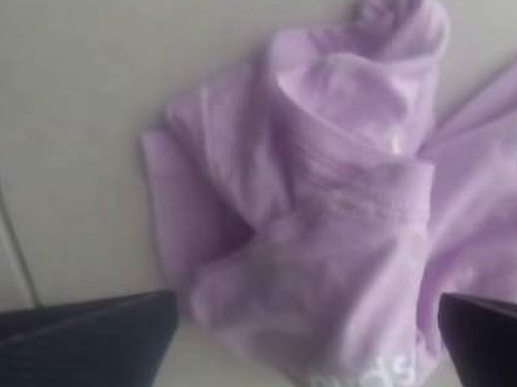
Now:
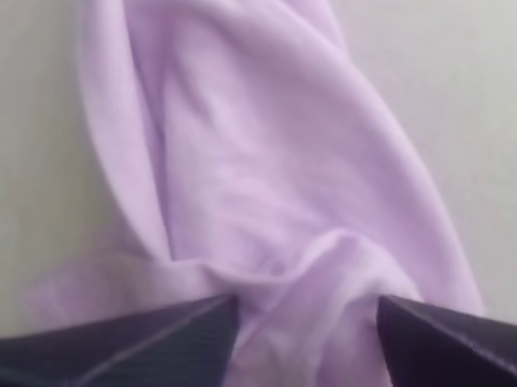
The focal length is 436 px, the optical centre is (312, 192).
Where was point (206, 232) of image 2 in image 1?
out of view
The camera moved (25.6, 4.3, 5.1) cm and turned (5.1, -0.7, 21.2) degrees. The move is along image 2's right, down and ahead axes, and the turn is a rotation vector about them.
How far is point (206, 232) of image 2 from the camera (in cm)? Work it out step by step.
In image 1: out of view, so can't triangulate
Depth by eye ≈ 11.2 cm
